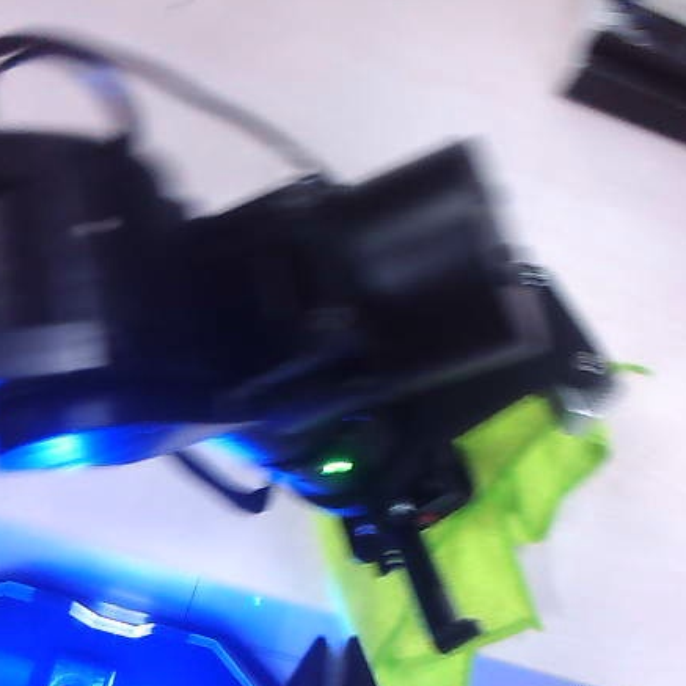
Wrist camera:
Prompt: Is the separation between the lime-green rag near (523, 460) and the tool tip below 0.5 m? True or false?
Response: true

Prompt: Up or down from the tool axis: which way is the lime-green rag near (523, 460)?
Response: down

